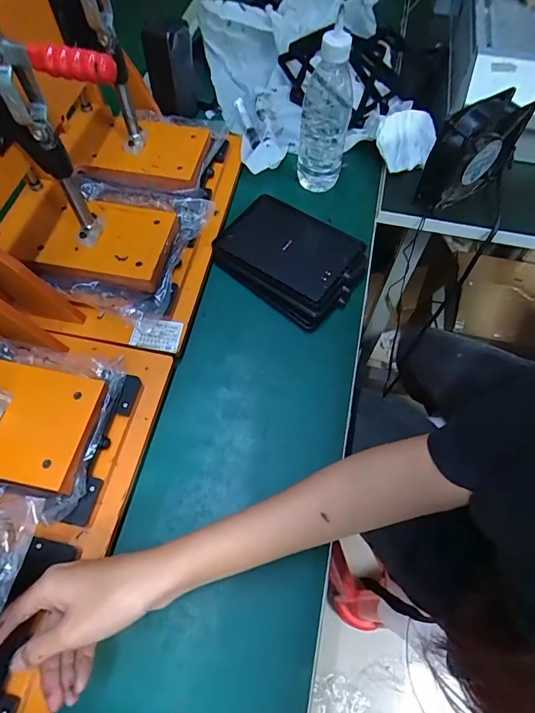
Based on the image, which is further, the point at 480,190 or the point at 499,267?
the point at 499,267

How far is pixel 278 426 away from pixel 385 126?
43.8 centimetres

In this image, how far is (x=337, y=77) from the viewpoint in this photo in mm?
471

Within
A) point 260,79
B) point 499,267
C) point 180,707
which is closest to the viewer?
point 180,707

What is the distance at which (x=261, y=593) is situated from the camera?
35.9cm

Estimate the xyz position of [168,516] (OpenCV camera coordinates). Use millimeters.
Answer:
(-95, 154, 391)

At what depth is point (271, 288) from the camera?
494 mm

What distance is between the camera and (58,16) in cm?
40.0

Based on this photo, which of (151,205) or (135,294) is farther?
(151,205)

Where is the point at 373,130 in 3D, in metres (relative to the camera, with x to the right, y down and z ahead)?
(0.155, -0.332, 0.595)

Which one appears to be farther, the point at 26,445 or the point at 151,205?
the point at 151,205

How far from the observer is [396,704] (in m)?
0.904

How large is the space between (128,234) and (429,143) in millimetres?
483

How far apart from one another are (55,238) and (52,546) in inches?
12.50

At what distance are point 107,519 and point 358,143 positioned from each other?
592 millimetres

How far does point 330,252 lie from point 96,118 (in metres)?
0.377

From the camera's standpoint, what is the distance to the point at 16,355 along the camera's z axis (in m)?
0.411

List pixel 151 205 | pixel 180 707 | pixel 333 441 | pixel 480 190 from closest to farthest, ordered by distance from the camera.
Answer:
pixel 180 707, pixel 333 441, pixel 151 205, pixel 480 190

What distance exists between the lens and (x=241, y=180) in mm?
583

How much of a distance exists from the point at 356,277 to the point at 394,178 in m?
0.208

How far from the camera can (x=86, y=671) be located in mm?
292

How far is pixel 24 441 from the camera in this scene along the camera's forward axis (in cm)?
35.5

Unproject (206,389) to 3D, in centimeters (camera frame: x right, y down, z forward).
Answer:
(-6.8, 3.7, 45.2)
